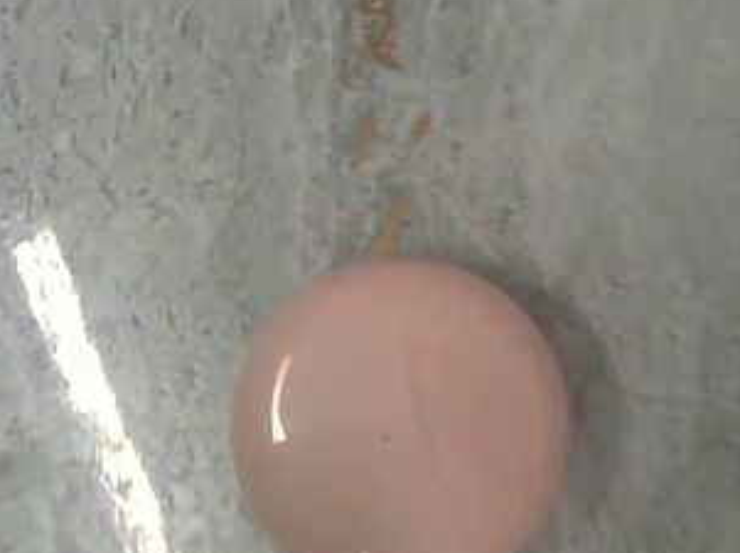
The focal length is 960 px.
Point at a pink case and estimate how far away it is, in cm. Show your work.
Position in the image: (404, 423)
Edges: (232, 427), (569, 427)
Apparent span = 569 − 232 = 337 px
Real span ≈ 4.9 cm
Distance from the camera = focal length × real span / apparent span = 960 × 4.9 / 337 = 14.0 cm
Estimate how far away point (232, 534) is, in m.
0.155
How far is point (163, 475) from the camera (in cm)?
15.6
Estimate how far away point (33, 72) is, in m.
0.159
